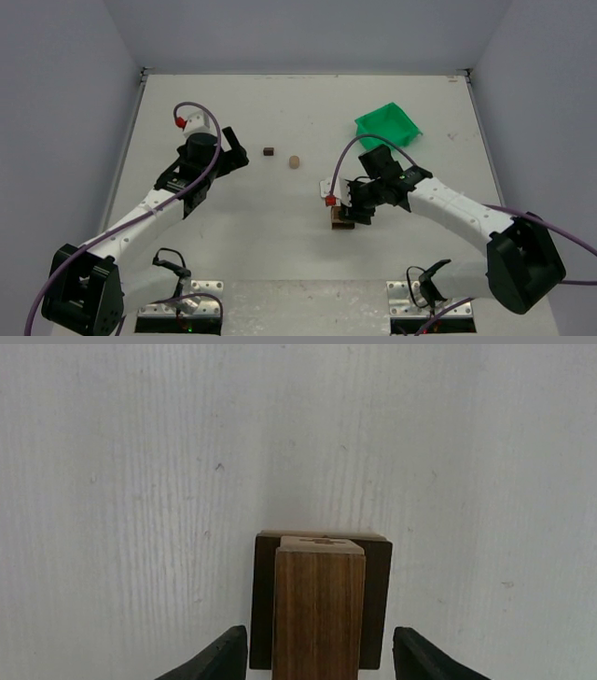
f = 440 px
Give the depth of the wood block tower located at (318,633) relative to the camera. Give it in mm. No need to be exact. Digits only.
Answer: 147
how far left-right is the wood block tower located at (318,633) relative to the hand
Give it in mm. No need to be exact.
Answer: left 2
